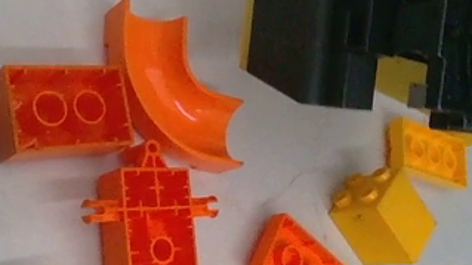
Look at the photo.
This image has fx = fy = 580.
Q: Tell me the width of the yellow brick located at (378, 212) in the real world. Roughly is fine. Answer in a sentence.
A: The yellow brick located at (378, 212) has a width of 43 mm.
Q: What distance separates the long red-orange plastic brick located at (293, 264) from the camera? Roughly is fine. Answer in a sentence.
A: The depth of the long red-orange plastic brick located at (293, 264) is 276 mm.
